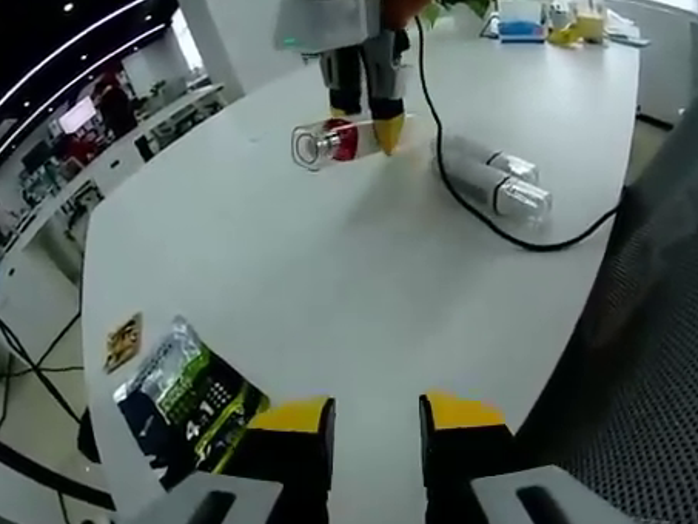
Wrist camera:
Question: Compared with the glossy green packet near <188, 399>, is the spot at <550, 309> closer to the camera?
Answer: yes

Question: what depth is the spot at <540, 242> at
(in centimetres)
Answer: 22.1 cm or so.

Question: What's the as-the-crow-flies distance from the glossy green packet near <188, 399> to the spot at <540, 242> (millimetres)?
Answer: approx 301 mm

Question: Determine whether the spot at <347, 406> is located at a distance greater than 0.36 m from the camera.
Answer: no

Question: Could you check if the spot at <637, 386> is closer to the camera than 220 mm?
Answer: yes

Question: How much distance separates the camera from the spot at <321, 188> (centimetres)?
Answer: I'd say 37.3 cm.

